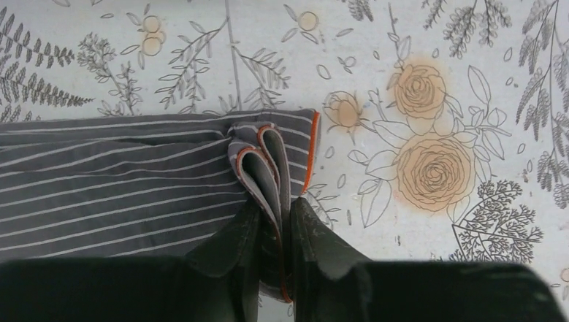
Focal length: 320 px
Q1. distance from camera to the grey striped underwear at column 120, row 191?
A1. 0.152 metres

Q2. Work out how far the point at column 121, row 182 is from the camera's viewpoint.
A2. 0.152 metres

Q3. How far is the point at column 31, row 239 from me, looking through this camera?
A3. 0.152 metres

